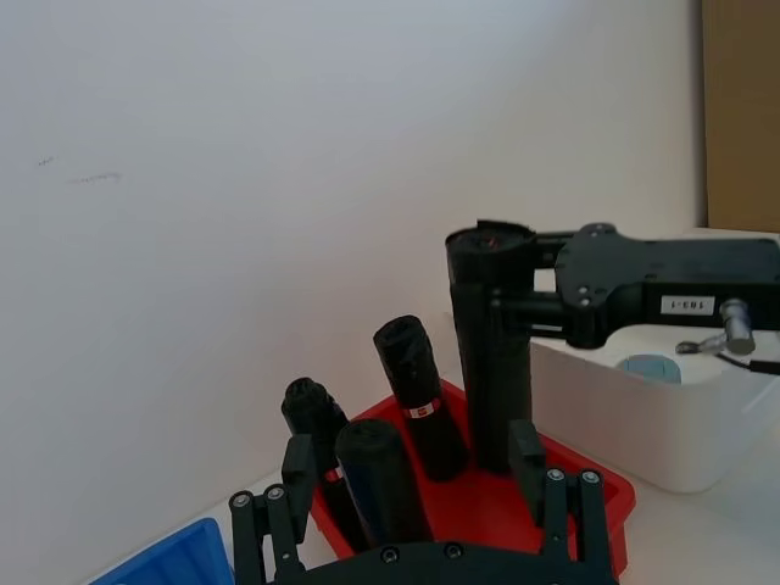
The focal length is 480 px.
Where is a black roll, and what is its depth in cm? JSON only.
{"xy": [372, 456], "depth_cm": 27.0}
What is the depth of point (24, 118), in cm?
38.0
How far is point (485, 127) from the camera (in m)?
0.600
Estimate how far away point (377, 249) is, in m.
0.554
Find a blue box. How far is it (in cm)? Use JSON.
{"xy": [190, 557], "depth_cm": 38.5}
